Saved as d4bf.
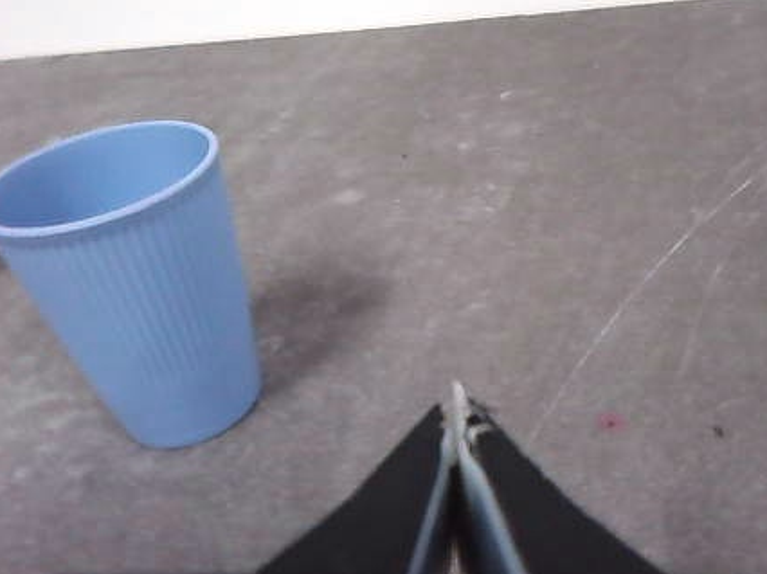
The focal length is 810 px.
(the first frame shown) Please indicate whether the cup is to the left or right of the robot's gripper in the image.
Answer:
left
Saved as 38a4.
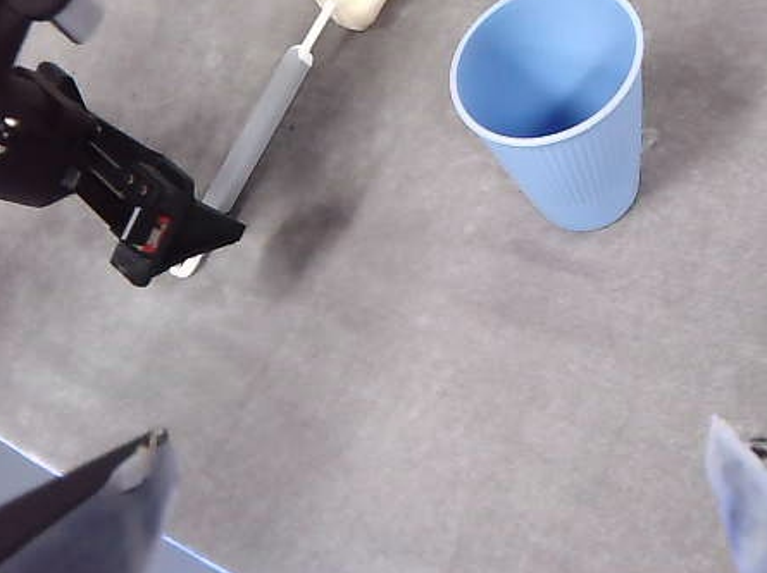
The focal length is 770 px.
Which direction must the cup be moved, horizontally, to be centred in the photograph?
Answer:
left
